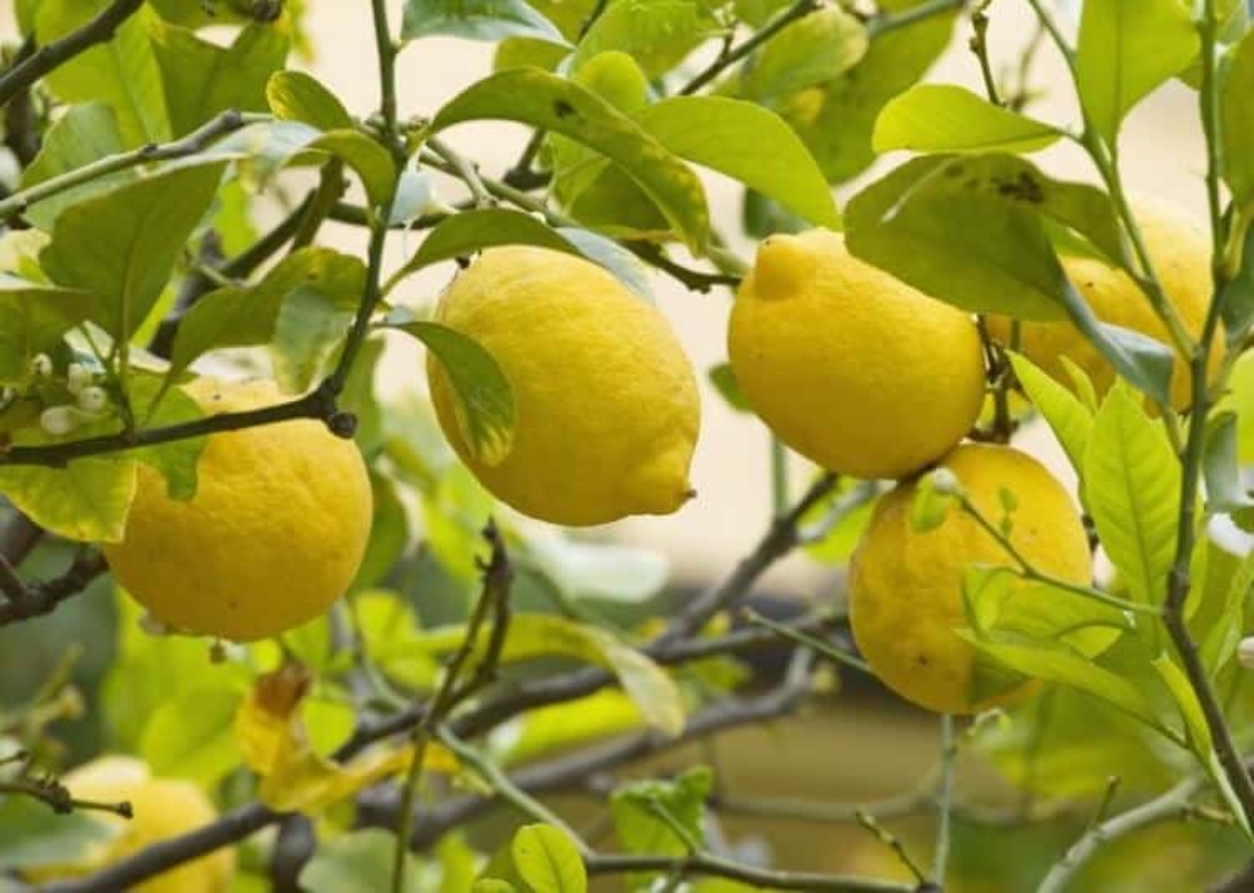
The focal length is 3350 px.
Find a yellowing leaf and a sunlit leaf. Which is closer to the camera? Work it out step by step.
Yellowing leaf: at (298, 756), depth ≈ 115.7 cm
Sunlit leaf: at (1132, 494), depth ≈ 88.5 cm
Compare the depths: 88.5 < 115.7
Closer to the camera: sunlit leaf
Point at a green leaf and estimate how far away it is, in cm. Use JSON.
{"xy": [592, 132], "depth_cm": 87.1}
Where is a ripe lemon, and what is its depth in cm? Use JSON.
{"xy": [574, 387], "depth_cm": 91.4}
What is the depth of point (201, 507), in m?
0.964
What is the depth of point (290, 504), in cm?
96.9
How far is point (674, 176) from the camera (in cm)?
89.0
